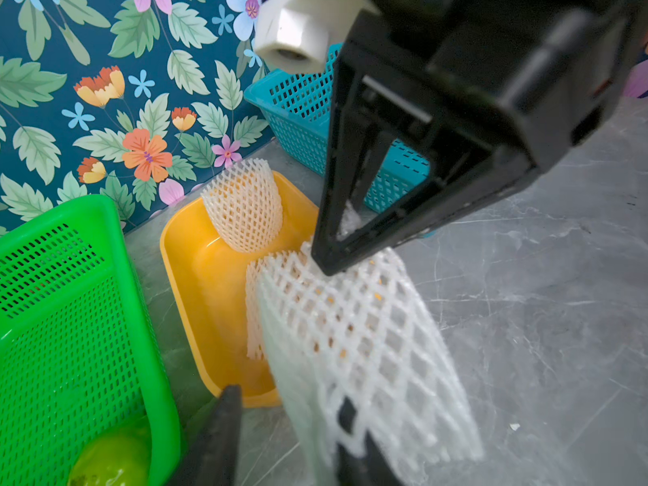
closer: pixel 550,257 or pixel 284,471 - Pixel 284,471
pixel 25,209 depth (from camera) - 0.33 meters
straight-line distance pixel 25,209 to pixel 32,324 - 0.15 meters
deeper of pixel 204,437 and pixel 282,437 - Pixel 282,437
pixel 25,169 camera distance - 0.31 meters
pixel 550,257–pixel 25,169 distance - 0.63 meters
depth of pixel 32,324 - 0.31 meters
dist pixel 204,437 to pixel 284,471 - 0.19 meters
